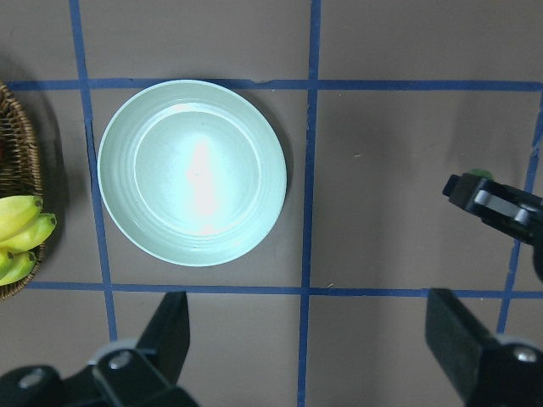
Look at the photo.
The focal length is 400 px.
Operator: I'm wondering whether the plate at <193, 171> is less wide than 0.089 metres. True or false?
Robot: false
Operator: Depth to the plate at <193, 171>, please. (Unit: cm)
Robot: 43.1 centimetres
